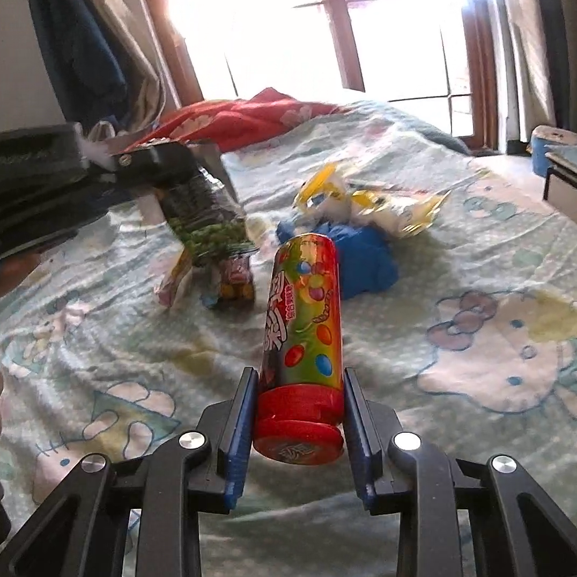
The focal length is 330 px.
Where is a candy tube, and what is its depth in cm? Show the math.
Position in the image: (304, 332)
Opposite edges: (263, 345), (342, 352)
Span in pixels = √((342 - 263)² + (352 - 345)²) = 79 px
Real span ≈ 2.8 cm
Depth = focal length × real span / span in pixels = 330 × 2.8 / 79 = 11.7 cm
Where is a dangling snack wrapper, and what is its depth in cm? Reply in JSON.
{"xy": [205, 214], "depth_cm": 14.0}
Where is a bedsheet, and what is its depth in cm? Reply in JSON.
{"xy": [489, 246], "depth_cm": 19.2}
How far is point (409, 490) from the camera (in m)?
0.063
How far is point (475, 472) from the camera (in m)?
0.069
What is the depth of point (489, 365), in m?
0.131
